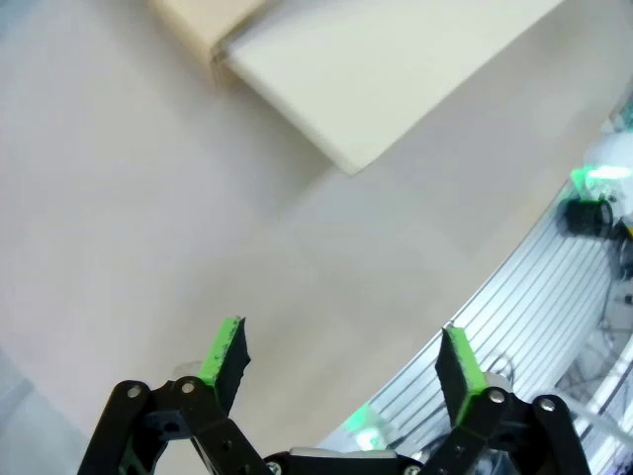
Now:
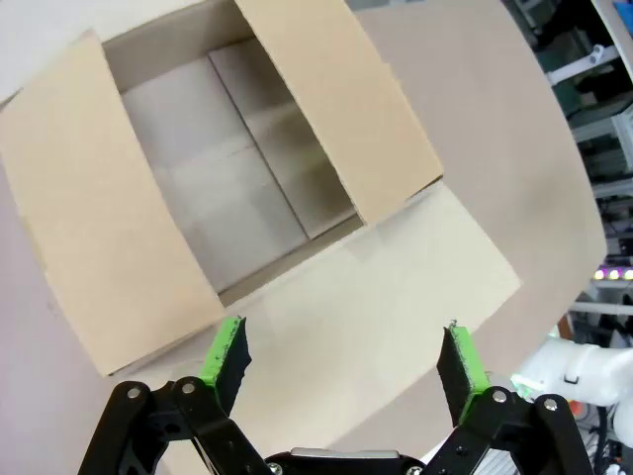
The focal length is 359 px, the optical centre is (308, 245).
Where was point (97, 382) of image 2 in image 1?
[187, 135]
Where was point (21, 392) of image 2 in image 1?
[104, 171]
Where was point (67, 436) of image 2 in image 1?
[160, 206]
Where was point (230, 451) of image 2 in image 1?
on the gripper
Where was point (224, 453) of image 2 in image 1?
on the gripper
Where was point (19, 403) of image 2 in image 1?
[103, 185]
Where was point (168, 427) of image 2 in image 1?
on the gripper
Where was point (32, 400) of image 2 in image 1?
[117, 176]
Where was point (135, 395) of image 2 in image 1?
on the gripper
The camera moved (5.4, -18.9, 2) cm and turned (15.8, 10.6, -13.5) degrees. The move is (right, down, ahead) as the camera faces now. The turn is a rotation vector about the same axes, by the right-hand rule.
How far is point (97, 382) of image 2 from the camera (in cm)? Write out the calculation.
Match in image 1: (187, 135)
Lens distortion: too large to triangulate
Depth by eye ≈ 30.3 cm
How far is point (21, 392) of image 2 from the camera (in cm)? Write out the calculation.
Match in image 1: (104, 171)
Lens distortion: too large to triangulate
Depth by eye ≈ 25.6 cm
